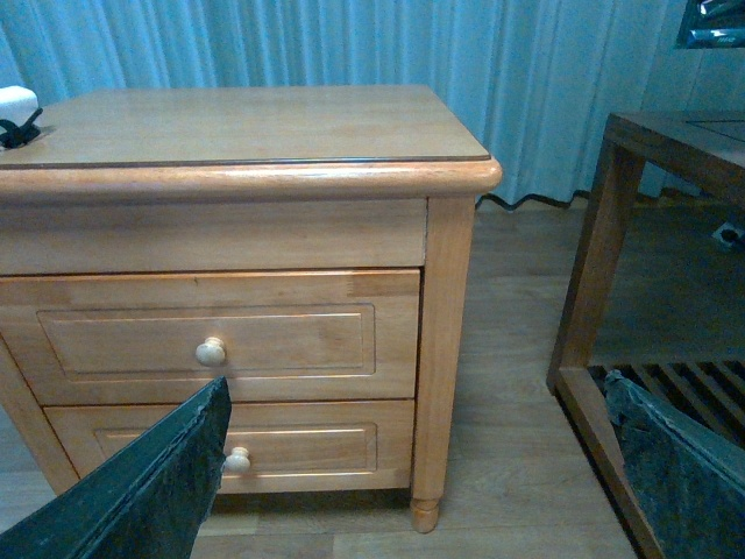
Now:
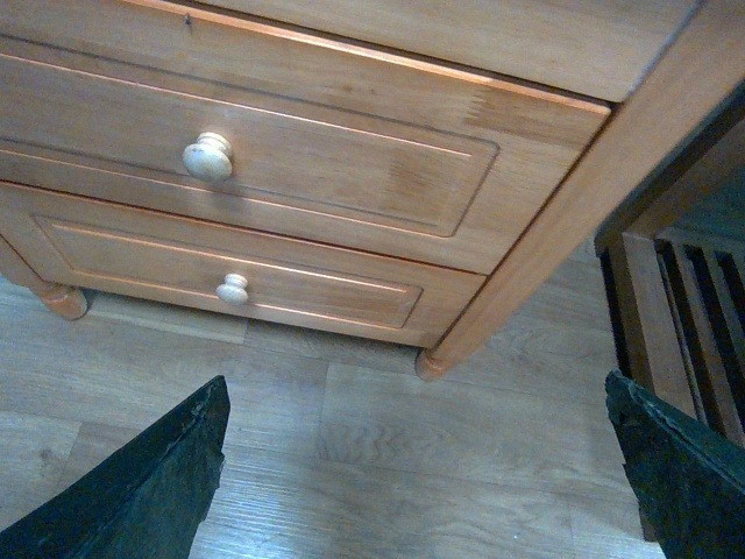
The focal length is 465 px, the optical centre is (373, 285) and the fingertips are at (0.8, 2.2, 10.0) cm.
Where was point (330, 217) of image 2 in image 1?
[292, 378]
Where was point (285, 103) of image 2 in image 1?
[250, 309]
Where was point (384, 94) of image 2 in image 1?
[300, 292]
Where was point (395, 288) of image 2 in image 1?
[356, 428]
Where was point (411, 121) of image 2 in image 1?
[319, 302]
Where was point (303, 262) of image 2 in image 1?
[284, 422]
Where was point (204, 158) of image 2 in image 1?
[208, 350]
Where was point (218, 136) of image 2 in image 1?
[215, 338]
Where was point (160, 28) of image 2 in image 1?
[182, 286]
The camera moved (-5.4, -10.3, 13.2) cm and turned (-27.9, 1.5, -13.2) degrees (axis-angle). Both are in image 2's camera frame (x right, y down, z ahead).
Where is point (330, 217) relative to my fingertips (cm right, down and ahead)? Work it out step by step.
Match in image 1: (292, 378)
Lens distortion: small
Without the rotation = (292, 378) rotated by (27.9, -1.5, 13.2) degrees = (284, 125)
Disparity in y = 125 − 217 = -92 px
Pixels from centre = 125 − 285 = -160 px
Depth = (focal length × move down − pixels from centre × move ahead) / disparity = (465 × (-10.3) − (-160) × 13.2) / (-92) = (-4789.5 − (-2112)) / (-92) = -2677.5 / (-92) = 29.1 cm
Right of the camera = (x − centre x) × depth / focal length = (330 − 373) × 29.1 / 465 = -2.7 cm
Down from the camera = (y − centre y) × depth / focal length = (217 − 285) × 29.1 / 465 = -4.3 cm
From the fingertips = (right, down, depth) − fingertips = (-2.7, -4.3, 29.1) − (0.8, 2.2, 10.0) = (-3.5, -6.5, 19.1) cm
Between the fingers? no
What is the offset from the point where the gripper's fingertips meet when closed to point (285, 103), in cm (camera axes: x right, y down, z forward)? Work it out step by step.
Match in image 1: (250, 309)
Lens distortion: small
Without the rotation = (250, 309) rotated by (27.9, -1.5, 13.2) degrees = (247, 34)
Disparity in y = 34 − 103 = -69 px
Pixels from centre = 34 − 285 = -251 px
Depth = (focal length × move down − pixels from centre × move ahead) / disparity = (465 × (-10.3) − (-251) × 13.2) / (-69) = (-4789.5 − (-3313.2)) / (-69) = -1476.3 / (-69) = 21.4 cm
Right of the camera = (x − centre x) × depth / focal length = (285 − 373) × 21.4 / 465 = -4.0 cm
Down from the camera = (y − centre y) × depth / focal length = (103 − 285) × 21.4 / 465 = -8.4 cm
From the fingertips = (right, down, depth) − fingertips = (-4.0, -8.4, 21.4) − (0.8, 2.2, 10.0) = (-4.8, -10.6, 11.4) cm
Between the fingers? no
